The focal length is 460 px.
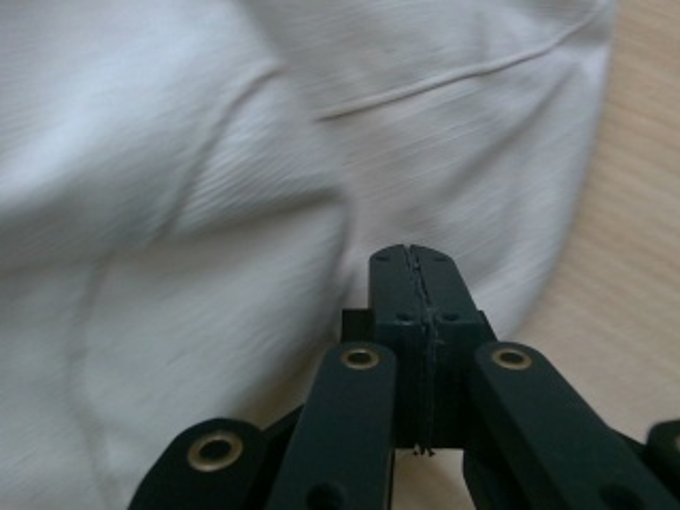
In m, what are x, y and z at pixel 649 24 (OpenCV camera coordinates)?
(0.117, -0.087, 0.166)

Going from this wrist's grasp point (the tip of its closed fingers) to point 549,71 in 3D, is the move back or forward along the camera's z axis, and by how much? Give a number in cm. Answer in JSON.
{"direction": "forward", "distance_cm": 4.7}

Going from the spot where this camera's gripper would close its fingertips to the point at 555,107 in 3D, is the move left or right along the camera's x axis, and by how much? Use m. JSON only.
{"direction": "right", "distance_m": 0.058}

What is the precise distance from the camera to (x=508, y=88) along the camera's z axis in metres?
0.157

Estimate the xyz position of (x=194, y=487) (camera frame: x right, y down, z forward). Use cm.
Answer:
(-1.6, 2.6, 5.2)

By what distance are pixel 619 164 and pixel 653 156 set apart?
0.012 meters

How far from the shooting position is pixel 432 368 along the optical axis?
0.256 feet

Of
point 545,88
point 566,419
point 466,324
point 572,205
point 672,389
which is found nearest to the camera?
point 566,419

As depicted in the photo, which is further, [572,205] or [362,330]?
[572,205]

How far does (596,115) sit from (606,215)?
0.039 metres

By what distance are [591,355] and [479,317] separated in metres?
0.059

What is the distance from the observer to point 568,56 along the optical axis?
16.2 centimetres

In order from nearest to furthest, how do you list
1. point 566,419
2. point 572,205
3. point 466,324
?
point 566,419
point 466,324
point 572,205

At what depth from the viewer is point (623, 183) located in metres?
0.138

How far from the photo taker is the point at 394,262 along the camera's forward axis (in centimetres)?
10.6

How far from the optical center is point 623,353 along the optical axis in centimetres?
11.6

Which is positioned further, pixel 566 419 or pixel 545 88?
pixel 545 88

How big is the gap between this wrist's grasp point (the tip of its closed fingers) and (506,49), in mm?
105

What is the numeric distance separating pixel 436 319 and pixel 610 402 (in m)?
0.067

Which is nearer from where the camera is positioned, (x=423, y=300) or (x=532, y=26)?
(x=423, y=300)

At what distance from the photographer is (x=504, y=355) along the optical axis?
71mm

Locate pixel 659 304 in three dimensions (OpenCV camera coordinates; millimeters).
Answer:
(87, 14, 121)

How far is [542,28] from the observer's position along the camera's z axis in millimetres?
165

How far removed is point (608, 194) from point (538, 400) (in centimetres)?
10.3

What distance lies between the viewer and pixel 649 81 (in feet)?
0.506

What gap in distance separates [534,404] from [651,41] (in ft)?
0.553

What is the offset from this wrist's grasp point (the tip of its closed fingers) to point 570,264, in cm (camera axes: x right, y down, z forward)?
(5.1, -0.4, 1.7)
